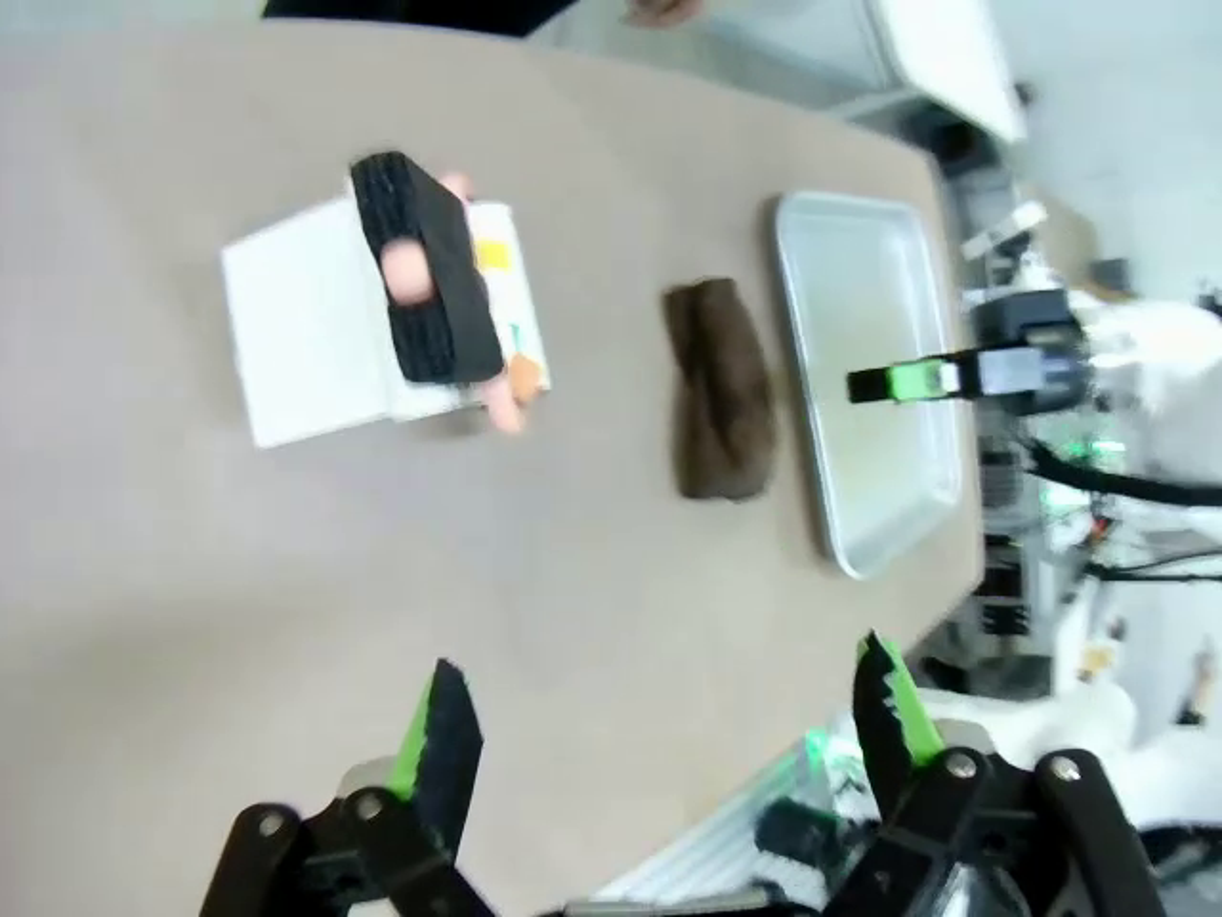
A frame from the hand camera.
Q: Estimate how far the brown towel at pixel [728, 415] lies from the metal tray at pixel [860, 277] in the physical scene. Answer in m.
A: 0.317
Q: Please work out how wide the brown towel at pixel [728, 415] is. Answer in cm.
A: 6.7
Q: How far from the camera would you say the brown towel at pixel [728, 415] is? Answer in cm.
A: 48.5
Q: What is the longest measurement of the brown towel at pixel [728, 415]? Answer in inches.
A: 6.3
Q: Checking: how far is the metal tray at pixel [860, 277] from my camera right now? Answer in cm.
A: 68.2
